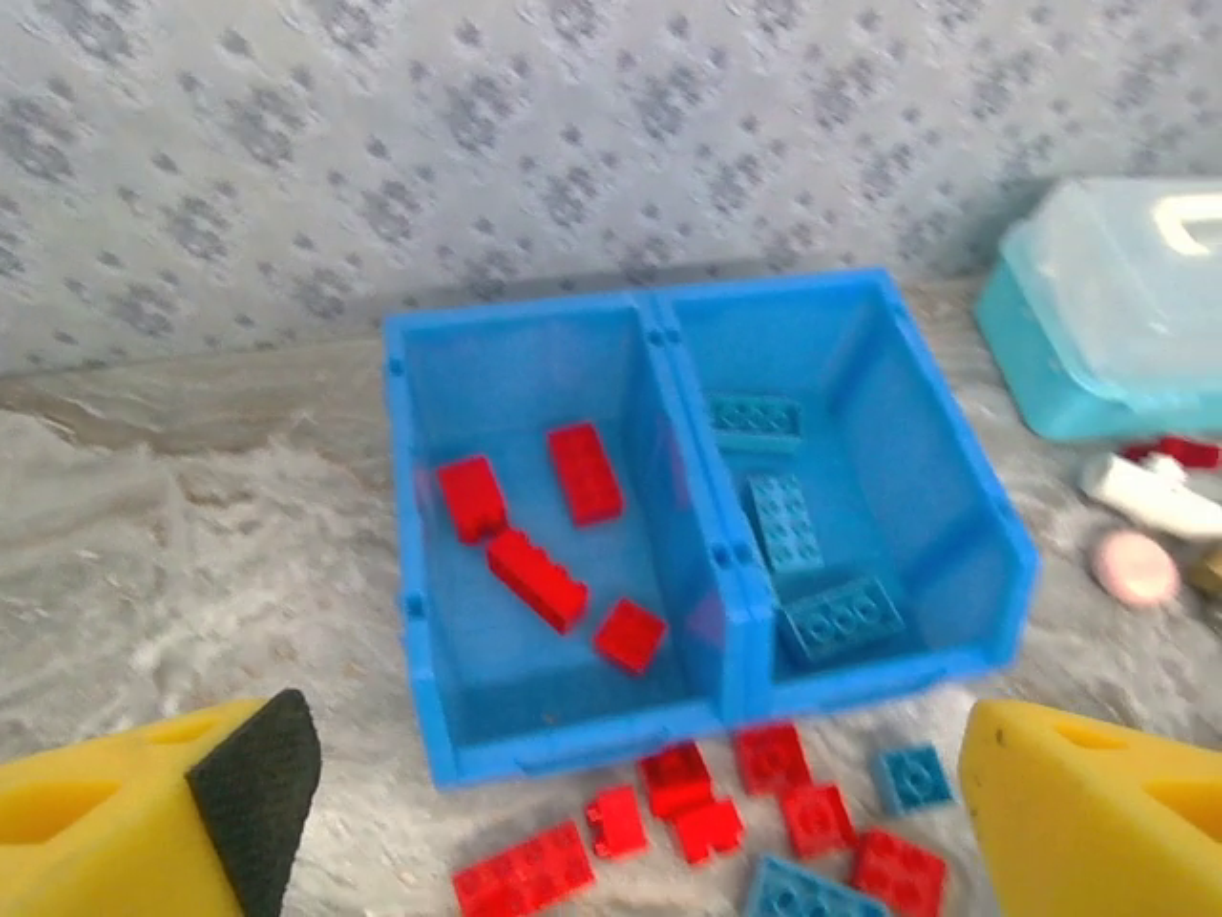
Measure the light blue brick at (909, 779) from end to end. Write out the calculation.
Physical span ~ 3.7 cm
Edges: (877, 790), (942, 768)
Span in the image = sqrt((942 - 877)**2 + (790 - 768)**2) = 69 px
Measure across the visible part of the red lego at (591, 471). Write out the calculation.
Physical span ~ 3.4 cm
Edges: (559, 482), (610, 465)
Span in the image = sqrt((610 - 559)**2 + (482 - 465)**2) = 54 px
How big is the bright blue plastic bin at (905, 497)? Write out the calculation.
Physical span ~ 30.0 cm
Edges: (402, 552), (1003, 492)
Span in the image = sqrt((1003 - 402)**2 + (552 - 492)**2) = 604 px
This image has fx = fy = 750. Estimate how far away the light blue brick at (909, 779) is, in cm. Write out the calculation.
Distance from the camera = focal length * physical span / span in the image = 750 * 3.7 / 69 = 40.2 cm
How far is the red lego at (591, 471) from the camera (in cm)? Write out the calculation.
Distance from the camera = focal length * physical span / span in the image = 750 * 3.4 / 54 = 47.2 cm
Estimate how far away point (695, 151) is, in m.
0.490
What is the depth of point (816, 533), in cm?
48.7
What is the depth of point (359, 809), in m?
0.384
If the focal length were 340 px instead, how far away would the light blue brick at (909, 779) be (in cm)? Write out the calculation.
Distance from the camera = focal length * physical span / span in the image = 340 * 3.7 / 69 = 18.2 cm
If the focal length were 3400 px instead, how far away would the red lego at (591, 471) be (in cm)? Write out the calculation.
Distance from the camera = focal length * physical span / span in the image = 3400 * 3.4 / 54 = 214.1 cm
